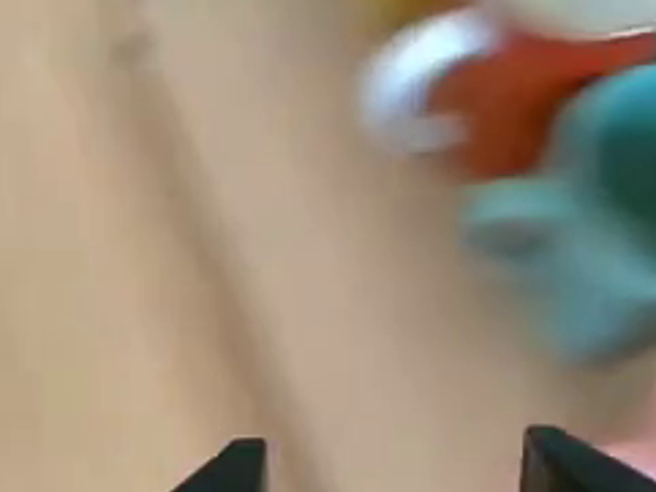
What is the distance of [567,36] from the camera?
0.989 feet

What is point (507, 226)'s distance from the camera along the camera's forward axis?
318 mm

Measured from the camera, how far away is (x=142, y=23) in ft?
1.439

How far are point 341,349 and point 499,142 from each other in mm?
106

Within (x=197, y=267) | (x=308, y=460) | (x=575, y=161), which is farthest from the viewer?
(x=197, y=267)

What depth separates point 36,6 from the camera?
19.45 inches

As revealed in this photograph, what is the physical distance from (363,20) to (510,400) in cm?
19.8

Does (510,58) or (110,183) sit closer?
(510,58)

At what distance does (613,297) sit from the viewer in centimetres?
30.4

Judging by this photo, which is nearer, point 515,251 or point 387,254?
point 515,251

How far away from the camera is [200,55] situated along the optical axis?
431 mm

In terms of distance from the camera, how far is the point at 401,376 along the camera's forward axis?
0.363 meters

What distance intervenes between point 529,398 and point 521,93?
12.1cm

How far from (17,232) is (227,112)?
119 mm

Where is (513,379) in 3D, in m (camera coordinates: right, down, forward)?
(0.076, 0.055, 0.364)

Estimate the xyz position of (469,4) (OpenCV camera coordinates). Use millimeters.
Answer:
(48, -82, 316)

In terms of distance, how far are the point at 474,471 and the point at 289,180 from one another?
151 mm

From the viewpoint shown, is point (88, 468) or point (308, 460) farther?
point (88, 468)

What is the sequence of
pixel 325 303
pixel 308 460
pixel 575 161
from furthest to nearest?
1. pixel 325 303
2. pixel 308 460
3. pixel 575 161

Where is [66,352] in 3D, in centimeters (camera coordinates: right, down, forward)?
(-12.1, 4.9, 40.7)

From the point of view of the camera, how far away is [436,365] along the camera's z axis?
1.201 feet

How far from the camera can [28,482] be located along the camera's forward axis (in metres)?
0.379

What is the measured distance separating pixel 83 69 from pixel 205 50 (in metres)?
0.083
